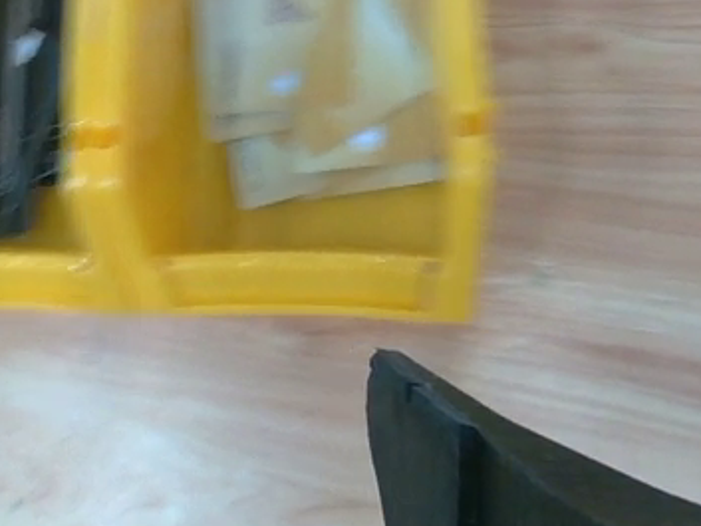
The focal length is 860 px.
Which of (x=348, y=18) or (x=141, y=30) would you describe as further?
(x=348, y=18)

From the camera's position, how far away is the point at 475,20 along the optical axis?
26.8cm

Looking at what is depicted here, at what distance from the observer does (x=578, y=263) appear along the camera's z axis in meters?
0.33

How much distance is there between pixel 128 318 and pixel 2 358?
0.06m

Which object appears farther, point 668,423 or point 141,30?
point 668,423

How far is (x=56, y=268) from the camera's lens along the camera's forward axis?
301 millimetres

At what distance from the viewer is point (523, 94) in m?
0.34

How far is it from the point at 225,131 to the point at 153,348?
3.65 inches

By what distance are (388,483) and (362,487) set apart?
0.641 ft

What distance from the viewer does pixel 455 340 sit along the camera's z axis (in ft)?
1.09

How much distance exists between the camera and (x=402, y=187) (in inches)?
13.31

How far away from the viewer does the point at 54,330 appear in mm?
346

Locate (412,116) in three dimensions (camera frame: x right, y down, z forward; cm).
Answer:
(2.2, -5.6, 33.4)

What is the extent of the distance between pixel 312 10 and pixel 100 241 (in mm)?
126

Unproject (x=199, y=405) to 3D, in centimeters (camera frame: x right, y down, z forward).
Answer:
(-6.0, 5.7, 33.8)

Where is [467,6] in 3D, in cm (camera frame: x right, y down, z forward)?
(3.4, -7.7, 26.8)

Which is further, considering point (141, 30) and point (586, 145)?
point (586, 145)

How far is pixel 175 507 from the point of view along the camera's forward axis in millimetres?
335

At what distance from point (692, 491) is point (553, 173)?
0.392 feet

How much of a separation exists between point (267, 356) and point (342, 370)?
30mm

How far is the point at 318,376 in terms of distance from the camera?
335 mm
